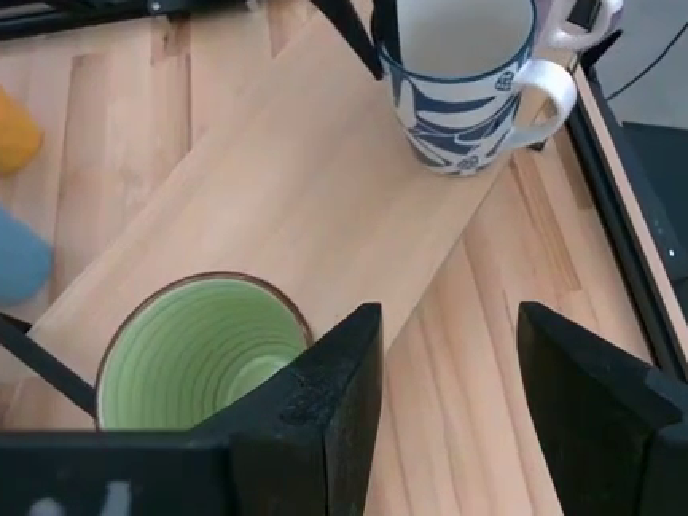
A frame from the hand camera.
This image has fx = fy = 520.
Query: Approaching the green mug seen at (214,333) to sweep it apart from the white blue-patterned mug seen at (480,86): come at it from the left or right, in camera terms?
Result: right
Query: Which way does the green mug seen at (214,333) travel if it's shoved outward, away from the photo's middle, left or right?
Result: left
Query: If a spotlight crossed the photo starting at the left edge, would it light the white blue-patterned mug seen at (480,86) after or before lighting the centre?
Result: after
